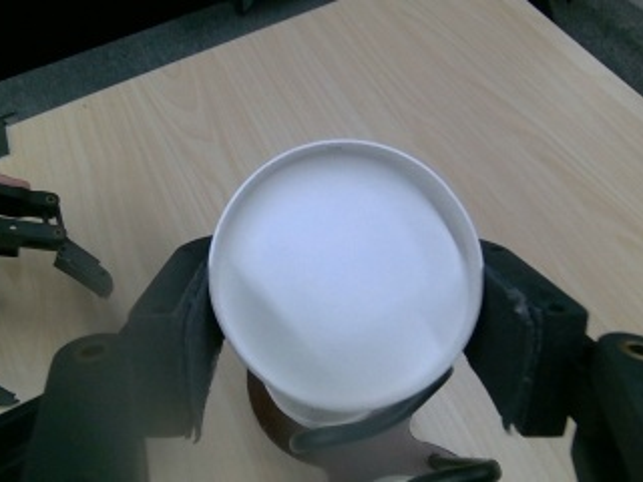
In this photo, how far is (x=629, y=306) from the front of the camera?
299mm

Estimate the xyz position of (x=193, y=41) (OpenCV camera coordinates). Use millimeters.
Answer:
(-385, -602, 1291)

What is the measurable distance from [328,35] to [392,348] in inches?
16.25

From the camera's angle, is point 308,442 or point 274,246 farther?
point 308,442

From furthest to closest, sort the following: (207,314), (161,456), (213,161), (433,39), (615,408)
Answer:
(433,39) > (213,161) > (161,456) > (207,314) > (615,408)

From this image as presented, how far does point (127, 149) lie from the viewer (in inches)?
14.81

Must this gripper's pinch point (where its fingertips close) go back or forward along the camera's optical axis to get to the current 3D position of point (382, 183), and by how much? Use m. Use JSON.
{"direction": "back", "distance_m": 0.027}

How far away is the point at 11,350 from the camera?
0.980 ft

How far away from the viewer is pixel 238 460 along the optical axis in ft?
0.862

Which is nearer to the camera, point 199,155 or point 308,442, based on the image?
point 308,442

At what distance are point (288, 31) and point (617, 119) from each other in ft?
0.999

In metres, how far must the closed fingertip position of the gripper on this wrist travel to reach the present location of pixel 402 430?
0.187

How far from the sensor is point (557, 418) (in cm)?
7.5

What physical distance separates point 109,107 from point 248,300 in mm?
393

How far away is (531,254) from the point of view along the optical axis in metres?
0.317

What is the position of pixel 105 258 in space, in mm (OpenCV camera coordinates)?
(-167, 13, 329)

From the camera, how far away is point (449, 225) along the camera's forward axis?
3.36 inches

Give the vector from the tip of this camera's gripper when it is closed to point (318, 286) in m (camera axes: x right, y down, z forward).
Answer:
(-0.004, 0.002, -0.031)

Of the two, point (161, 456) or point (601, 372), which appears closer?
point (601, 372)

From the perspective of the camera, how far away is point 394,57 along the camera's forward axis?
0.411m

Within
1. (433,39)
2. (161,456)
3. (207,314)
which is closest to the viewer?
(207,314)

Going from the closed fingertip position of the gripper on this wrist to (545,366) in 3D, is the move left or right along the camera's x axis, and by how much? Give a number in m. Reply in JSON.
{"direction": "right", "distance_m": 0.033}

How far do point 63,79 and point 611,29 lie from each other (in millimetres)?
1648

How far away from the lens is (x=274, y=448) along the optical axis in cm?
26.5

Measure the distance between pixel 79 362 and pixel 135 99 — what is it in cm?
39.9

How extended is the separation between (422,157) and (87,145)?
0.963 feet

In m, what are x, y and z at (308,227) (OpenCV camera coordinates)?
(-0.003, -0.002, 0.084)
